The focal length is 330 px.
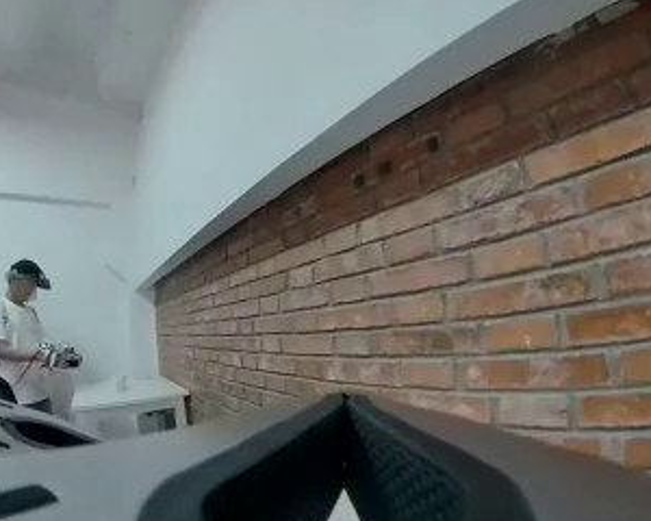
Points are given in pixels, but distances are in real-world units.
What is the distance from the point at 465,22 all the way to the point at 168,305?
2.271m

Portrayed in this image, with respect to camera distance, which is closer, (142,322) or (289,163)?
(289,163)

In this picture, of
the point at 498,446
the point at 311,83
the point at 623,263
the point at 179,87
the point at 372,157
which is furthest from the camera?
the point at 179,87

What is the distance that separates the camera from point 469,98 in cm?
50.1

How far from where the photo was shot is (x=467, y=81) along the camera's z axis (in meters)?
0.502

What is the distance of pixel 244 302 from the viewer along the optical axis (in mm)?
1169

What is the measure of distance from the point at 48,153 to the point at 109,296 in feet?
4.500

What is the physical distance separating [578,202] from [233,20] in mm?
1249

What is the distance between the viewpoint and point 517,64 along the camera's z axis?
0.429 meters

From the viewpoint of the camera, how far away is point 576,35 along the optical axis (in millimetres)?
349

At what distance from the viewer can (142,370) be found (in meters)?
2.440

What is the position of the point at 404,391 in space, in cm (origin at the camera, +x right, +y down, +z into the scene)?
(15.1, 25.7, 60.9)

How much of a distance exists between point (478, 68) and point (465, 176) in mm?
179

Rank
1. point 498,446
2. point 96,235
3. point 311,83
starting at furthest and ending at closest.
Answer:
point 96,235 > point 311,83 > point 498,446

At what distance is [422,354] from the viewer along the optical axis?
1.901ft

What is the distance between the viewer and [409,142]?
0.609 metres

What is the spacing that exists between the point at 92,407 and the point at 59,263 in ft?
4.554

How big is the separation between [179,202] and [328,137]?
3.303ft

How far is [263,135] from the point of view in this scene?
2.530ft

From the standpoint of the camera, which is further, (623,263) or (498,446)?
(623,263)

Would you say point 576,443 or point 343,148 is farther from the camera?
point 343,148

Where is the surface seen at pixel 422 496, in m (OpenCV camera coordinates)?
(0.023, 0.060, 0.072)

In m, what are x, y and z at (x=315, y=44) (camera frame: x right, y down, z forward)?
(-0.025, -0.454, 0.608)
